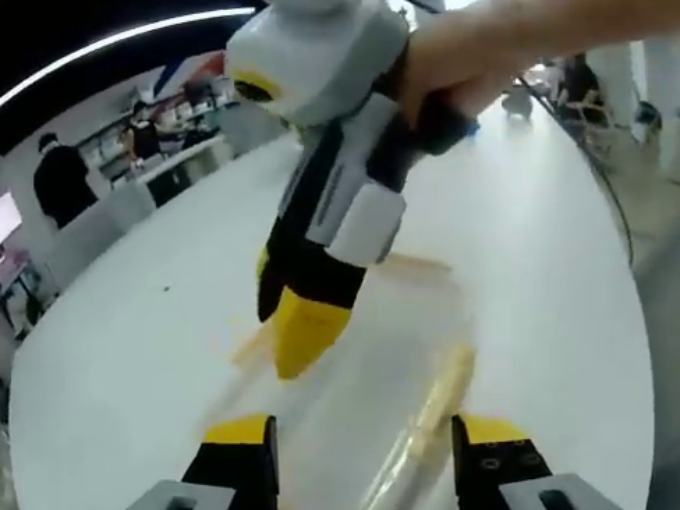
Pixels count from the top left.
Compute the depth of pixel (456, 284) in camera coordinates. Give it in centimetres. 26.2 centimetres
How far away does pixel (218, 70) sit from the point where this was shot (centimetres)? 400.1 centimetres
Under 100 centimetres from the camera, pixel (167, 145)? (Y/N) N
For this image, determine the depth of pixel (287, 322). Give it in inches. 4.8 inches
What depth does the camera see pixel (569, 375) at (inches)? 6.0 inches
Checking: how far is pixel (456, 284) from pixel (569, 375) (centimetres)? 13.6 centimetres
